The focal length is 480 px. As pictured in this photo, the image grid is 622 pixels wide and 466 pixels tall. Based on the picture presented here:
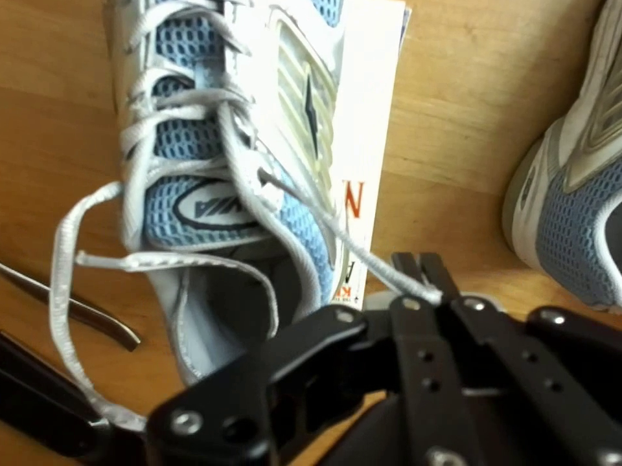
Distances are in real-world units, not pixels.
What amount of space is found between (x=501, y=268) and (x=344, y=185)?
0.482 ft

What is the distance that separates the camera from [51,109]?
299 millimetres

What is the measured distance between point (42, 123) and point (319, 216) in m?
0.21

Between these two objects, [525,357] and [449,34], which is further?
[449,34]

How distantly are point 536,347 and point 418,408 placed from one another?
3.5 centimetres

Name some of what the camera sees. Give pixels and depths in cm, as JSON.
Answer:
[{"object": "metal utensil", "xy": [31, 286], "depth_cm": 34.2}]

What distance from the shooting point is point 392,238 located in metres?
0.33

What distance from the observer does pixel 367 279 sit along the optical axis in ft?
1.11

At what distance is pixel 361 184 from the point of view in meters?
0.26

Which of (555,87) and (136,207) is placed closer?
(136,207)

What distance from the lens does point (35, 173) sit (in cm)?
31.5

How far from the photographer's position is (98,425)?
0.36 m

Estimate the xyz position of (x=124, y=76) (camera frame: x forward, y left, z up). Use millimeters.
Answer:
(163, 63, 53)

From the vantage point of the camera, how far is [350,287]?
0.29 m

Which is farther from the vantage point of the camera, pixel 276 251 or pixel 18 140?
pixel 18 140

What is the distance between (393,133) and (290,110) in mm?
135

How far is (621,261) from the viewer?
26.8cm

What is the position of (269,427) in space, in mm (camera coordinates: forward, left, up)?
(87, 8, -36)
